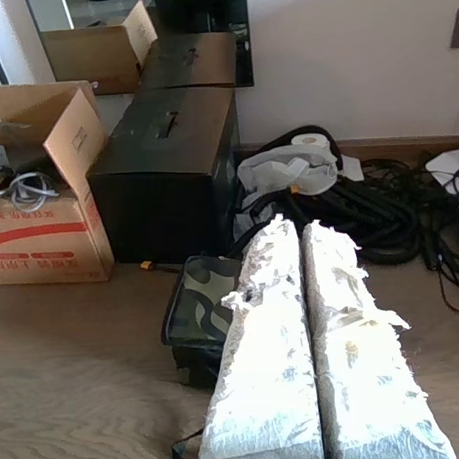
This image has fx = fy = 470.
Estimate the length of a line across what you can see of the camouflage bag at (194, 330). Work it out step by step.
Actual size ≈ 24.2 cm
Endpoints: (182, 382), (213, 257)
Apparent size = √((213 - 182)² + (382 - 257)²) = 129 px
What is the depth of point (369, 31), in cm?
110.7
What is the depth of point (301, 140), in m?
1.245
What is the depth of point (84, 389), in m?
0.878
